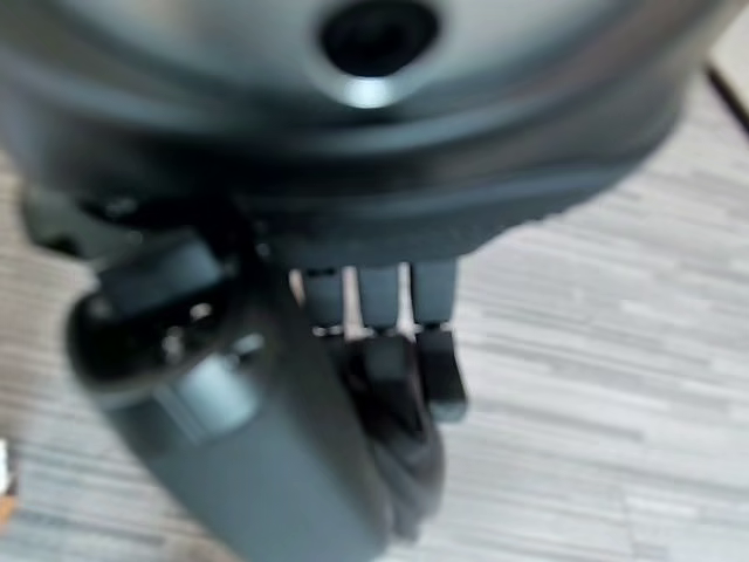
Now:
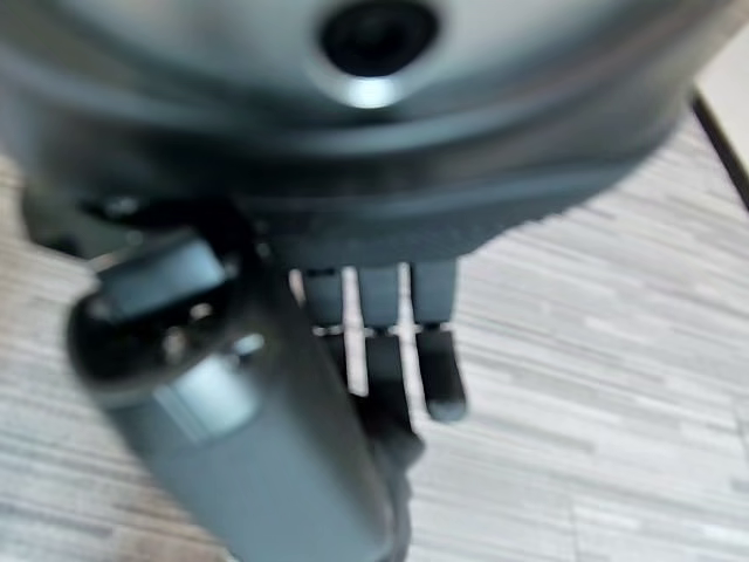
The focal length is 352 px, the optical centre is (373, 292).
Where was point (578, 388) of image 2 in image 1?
[620, 374]
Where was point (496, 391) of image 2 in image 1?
[535, 382]
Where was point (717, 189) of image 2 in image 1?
[745, 161]
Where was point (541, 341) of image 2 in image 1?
[577, 328]
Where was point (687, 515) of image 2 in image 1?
[744, 500]
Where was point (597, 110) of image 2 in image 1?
on the gripper
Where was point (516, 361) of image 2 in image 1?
[553, 350]
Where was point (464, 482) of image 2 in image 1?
[509, 477]
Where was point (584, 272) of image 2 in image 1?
[615, 255]
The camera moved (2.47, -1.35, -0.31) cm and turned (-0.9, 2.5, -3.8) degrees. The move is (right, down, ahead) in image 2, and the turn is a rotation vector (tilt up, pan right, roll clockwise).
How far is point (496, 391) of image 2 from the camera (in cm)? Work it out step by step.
Match in image 1: (535, 382)
Lens distortion: small
Without the rotation = (535, 382) rotated by (0.9, -2.5, 3.8) degrees = (510, 384)
Parallax in x = 510 − 496 = 14 px
Pixels from centre = 510 − 373 = 137 px
Depth = (focal length × move right − pixels from centre × move ahead) / parallax = (352 × 2.47 − 137 × (-0.31)) / 14 = (869.44 − (-42.47)) / 14 = 911.91 / 14 = 65.1 cm
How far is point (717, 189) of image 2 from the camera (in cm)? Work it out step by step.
Match in image 1: (745, 161)
Lens distortion: small
Without the rotation = (745, 161) rotated by (0.9, -2.5, 3.8) degrees = (723, 184)
Parallax in x = 723 − 717 = 6 px, too small to triangulate
Depth by eye ≈ 105.3 cm
